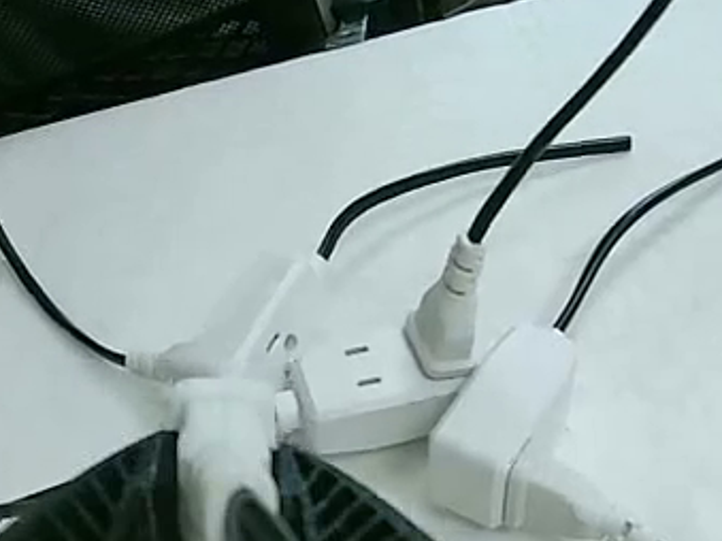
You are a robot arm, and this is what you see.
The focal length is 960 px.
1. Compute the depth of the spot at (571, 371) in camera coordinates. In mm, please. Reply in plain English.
The spot at (571, 371) has a depth from the camera of 265 millimeters.
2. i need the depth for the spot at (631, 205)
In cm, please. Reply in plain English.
The distance from the camera to the spot at (631, 205) is 33.0 centimeters.
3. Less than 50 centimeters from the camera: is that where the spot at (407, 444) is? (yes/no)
Yes
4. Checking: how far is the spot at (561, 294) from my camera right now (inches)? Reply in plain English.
From the lens, the spot at (561, 294) is about 12.1 inches away.
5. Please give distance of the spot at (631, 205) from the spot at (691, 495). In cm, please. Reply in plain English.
The distance of the spot at (631, 205) from the spot at (691, 495) is about 10.9 centimeters.
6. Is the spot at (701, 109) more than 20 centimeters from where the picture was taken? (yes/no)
Yes
